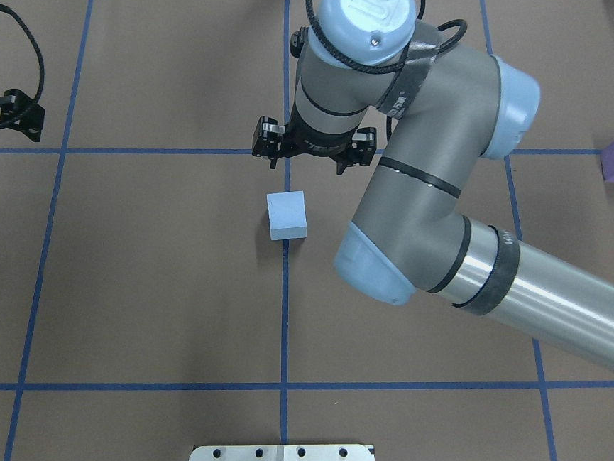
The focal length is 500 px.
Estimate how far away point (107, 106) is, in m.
0.930
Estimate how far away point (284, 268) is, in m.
0.824
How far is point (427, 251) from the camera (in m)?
0.405
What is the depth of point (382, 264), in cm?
40.5
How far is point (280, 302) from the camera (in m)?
0.801
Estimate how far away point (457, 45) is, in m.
0.396
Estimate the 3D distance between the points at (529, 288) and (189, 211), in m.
0.587
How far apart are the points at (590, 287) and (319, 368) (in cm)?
44.2
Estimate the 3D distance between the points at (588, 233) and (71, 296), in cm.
87.1
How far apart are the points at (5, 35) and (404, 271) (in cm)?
96.4
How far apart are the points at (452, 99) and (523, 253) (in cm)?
14.5
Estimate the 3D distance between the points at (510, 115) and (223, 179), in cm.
57.2
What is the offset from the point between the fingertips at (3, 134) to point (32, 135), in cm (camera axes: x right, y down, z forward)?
5.0, 0.4, -2.1
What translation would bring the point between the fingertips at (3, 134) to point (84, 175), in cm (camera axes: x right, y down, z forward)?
1.1, 3.7, 22.3
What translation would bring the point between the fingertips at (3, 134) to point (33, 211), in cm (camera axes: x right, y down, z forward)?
-6.3, 10.2, 19.5
